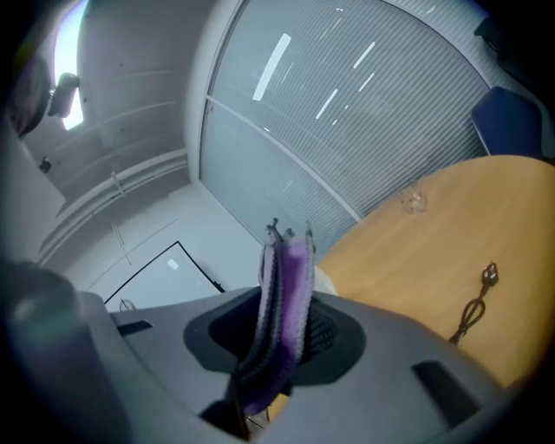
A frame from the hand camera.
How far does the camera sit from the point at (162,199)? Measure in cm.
157.7 cm.
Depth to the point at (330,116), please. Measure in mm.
559 mm from the camera.
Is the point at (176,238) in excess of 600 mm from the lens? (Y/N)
Y
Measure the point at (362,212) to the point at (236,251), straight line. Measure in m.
They're about 1.393 m apart.
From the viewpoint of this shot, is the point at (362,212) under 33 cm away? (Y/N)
N
